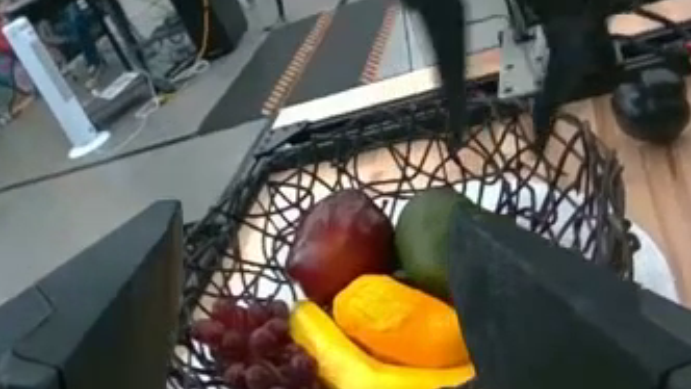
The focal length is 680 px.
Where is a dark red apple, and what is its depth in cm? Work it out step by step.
Pixel: (344, 238)
Opposite edges: (288, 273), (388, 218)
Size in pixels = sqrt((388 - 288)^2 + (273 - 218)^2) = 114 px
Real size: about 8.4 cm
Distance = focal length * real size / size in pixels = 680 * 8.4 / 114 = 50.1 cm
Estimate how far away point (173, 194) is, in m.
3.02
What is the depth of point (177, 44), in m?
4.64
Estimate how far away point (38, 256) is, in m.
3.09
